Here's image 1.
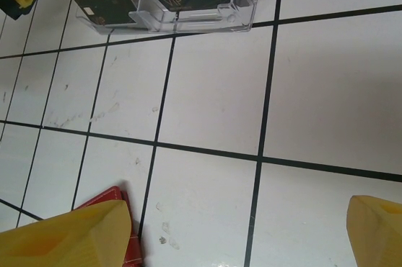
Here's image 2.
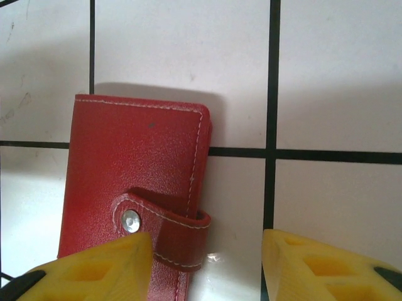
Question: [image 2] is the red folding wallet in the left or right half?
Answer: left

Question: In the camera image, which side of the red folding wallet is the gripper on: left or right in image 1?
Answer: right

